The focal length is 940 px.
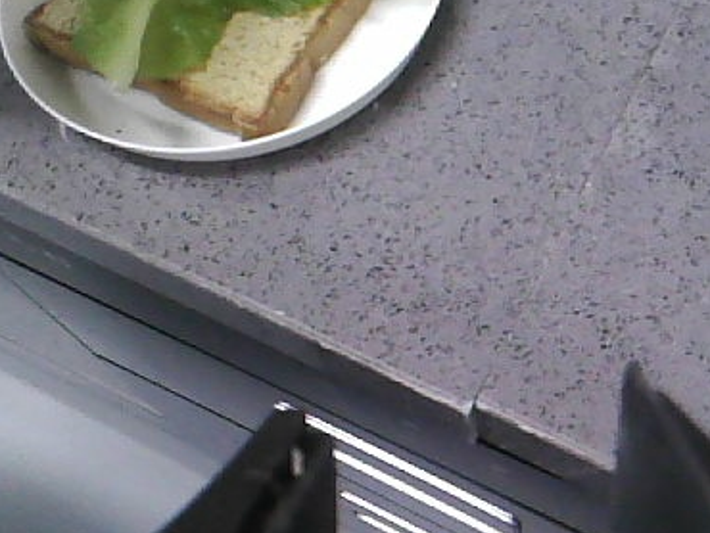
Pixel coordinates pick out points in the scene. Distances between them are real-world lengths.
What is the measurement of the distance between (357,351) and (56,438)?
1075 millimetres

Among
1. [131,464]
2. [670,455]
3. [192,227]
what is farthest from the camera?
[131,464]

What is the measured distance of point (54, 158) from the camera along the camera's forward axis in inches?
14.94

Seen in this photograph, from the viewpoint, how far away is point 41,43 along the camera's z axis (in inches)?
15.20

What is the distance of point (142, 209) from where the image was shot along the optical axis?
362mm

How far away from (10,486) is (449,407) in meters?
1.11

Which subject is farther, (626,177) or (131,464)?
(131,464)

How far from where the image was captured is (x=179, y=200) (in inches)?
14.24

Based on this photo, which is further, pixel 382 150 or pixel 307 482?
pixel 382 150

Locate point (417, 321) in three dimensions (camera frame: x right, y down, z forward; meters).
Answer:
(0.021, 0.019, 0.326)

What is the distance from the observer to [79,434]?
1.30 meters

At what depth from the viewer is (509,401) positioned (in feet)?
1.01

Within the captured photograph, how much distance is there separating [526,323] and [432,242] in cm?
4.5

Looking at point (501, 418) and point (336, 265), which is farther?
point (336, 265)

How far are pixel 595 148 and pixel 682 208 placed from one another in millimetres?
39

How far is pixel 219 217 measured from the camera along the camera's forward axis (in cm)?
35.6

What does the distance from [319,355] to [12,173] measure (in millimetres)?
143

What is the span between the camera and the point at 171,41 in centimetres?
35.5

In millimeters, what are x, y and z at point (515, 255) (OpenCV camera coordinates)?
(57, -4, 331)

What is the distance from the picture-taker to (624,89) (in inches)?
13.97

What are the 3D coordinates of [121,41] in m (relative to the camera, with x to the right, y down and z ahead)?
(-0.081, -0.079, 0.338)

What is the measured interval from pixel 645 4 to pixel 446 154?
107mm

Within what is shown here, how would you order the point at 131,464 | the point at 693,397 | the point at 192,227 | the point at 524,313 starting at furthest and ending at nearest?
1. the point at 131,464
2. the point at 192,227
3. the point at 524,313
4. the point at 693,397
